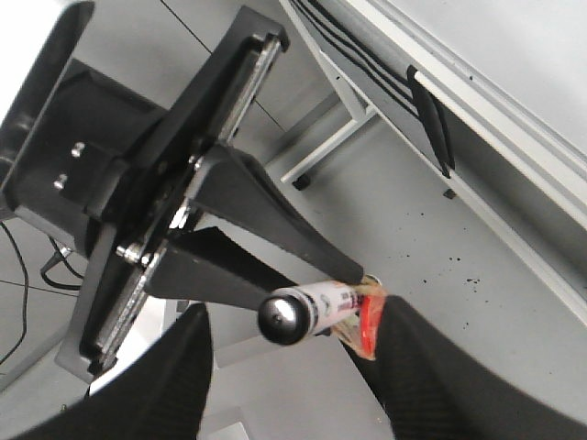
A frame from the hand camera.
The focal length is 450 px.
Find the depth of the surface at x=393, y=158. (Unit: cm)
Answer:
Approximately 127.9 cm
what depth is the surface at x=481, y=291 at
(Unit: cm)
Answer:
Approximately 105.8 cm
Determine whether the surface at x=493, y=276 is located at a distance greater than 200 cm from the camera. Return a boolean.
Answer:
False
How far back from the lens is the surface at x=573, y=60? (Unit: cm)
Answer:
Approximately 22.3 cm
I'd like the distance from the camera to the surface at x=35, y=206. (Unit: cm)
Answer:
Approximately 17.2 cm
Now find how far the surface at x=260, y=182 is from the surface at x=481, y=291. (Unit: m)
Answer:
Approximately 1.015 m
